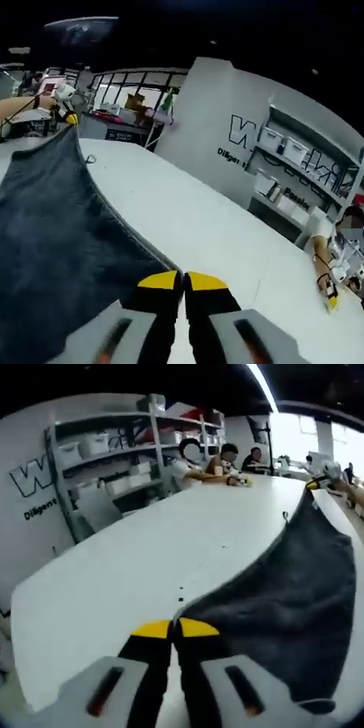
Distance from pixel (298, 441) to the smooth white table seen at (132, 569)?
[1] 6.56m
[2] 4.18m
[1] 6.56m
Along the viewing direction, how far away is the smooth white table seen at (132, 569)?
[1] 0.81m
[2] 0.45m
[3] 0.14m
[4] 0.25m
[2] 0.45m
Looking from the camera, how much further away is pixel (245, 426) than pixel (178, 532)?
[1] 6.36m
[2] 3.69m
[2] 3.69m
